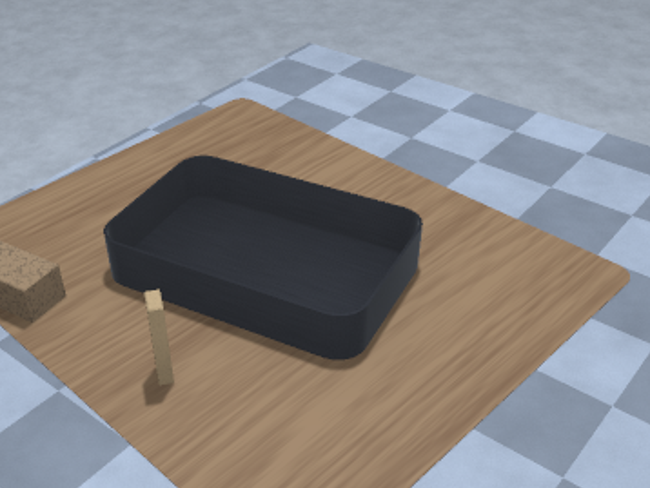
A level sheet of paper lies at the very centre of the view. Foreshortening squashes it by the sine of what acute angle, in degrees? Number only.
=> 36
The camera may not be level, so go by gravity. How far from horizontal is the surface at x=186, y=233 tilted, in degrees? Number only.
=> 0
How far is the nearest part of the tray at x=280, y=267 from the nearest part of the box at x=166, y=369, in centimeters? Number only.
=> 4.3
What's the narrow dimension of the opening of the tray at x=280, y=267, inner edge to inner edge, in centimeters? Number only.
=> 10.7
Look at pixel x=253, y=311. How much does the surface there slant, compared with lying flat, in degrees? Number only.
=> 90
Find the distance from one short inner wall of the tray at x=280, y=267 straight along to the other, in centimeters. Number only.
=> 16.7
